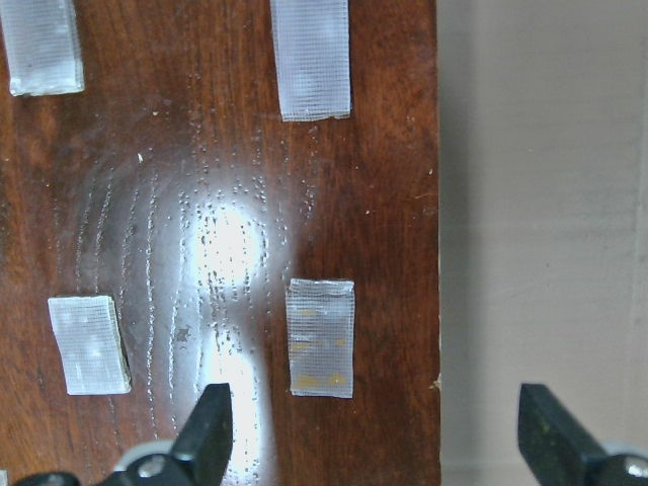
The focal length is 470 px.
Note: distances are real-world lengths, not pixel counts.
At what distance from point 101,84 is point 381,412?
202 mm

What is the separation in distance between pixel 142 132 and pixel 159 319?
0.292 feet

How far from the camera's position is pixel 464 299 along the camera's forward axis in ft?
1.39

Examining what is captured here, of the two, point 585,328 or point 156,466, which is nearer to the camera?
point 156,466

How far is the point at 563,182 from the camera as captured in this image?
398mm

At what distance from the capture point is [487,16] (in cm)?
37.3

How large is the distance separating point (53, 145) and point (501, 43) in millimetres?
328

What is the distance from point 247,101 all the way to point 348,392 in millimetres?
145

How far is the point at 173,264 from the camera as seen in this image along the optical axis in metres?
0.23

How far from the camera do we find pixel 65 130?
216 mm

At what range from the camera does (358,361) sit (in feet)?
0.75

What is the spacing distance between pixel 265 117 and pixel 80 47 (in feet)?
0.29

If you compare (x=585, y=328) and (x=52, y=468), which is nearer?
(x=52, y=468)

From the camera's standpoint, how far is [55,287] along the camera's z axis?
23.0 cm

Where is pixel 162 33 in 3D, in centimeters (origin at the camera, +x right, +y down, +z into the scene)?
(-7.4, -9.1, 20.6)

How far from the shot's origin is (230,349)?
23.4 centimetres

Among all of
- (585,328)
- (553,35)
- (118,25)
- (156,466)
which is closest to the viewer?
(156,466)

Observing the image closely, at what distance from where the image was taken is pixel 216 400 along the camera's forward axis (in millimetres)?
128

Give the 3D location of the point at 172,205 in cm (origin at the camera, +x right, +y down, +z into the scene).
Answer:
(-7.4, -1.7, 22.0)

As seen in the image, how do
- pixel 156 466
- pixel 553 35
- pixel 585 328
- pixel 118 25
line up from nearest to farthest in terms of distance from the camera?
pixel 156 466 < pixel 118 25 < pixel 553 35 < pixel 585 328

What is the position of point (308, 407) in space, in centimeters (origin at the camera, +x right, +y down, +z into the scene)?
(-1.2, 8.3, 23.6)

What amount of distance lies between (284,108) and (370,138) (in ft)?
0.13

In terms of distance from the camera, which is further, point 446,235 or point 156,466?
point 446,235
